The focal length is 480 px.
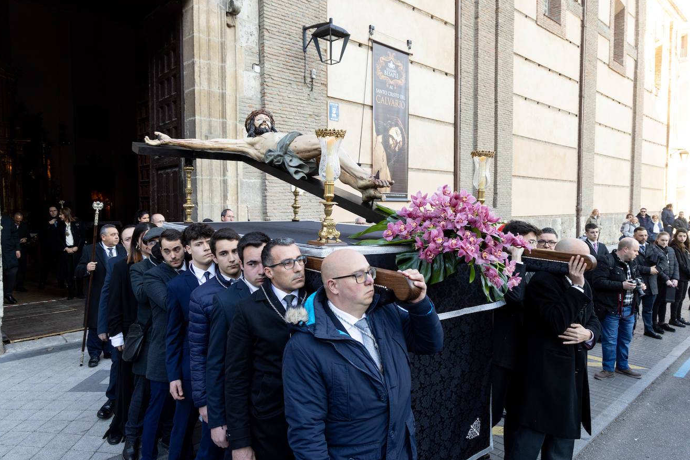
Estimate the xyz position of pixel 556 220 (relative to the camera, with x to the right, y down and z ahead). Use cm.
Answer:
(826, -37, 1881)

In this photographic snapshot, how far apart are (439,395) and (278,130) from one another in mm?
7282

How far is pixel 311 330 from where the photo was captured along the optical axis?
87.5 inches

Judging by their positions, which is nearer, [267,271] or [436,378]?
[267,271]

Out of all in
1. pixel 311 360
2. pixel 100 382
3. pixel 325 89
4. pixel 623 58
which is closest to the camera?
pixel 311 360

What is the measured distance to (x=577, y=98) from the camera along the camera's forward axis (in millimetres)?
19511

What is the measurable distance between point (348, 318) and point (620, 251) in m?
5.27

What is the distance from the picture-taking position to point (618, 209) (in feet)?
76.2

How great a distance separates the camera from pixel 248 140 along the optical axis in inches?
194

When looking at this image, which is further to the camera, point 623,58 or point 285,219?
point 623,58

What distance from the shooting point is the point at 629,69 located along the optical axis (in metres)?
23.4

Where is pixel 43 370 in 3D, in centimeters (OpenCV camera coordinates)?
(-381, 178, 606)

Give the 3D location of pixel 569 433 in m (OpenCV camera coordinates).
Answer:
(1.48, 1.34, 3.18)

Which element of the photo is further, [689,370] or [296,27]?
[296,27]

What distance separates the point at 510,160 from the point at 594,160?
23.5ft

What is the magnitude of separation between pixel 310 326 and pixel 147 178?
9853 mm

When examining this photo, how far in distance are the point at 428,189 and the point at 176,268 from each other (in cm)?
1060

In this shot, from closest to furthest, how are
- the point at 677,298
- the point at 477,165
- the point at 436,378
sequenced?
1. the point at 436,378
2. the point at 477,165
3. the point at 677,298

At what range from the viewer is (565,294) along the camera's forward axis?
3.14 metres

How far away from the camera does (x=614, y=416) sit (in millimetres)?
4957

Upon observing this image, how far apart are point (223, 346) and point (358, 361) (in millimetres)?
1007

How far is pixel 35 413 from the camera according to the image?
481cm

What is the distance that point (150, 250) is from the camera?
164 inches
